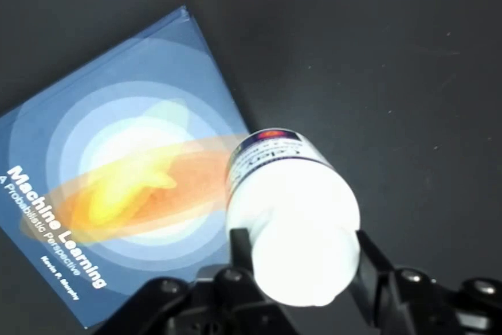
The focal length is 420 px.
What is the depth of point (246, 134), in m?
0.335
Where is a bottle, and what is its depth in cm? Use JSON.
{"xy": [291, 201], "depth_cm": 16.4}
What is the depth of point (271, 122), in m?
0.374
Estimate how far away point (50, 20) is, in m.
0.344
